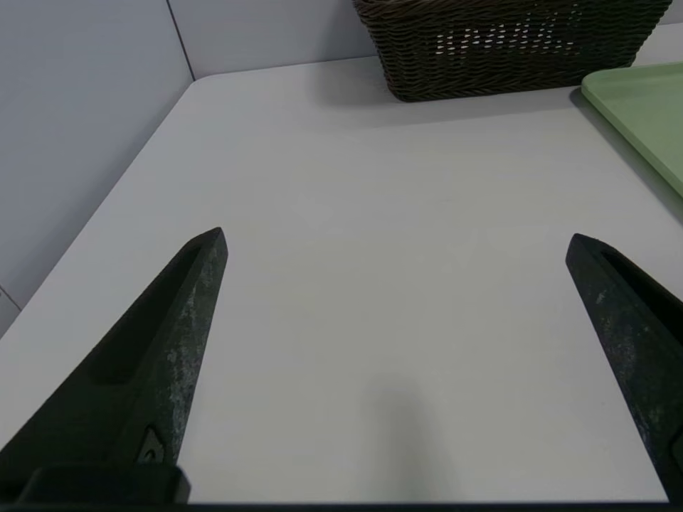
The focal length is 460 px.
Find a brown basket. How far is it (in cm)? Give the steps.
Location: (510, 65)
Opposite edges: (377, 51), (637, 51)
Apparent span = 637 - 377 = 260 px
Physical span: about 24.3 cm
Depth = focal length * physical span / apparent span = 460 * 24.3 / 260 = 43.0 cm
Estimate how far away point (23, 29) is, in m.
0.324
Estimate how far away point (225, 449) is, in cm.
20.0
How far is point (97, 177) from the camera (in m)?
0.398
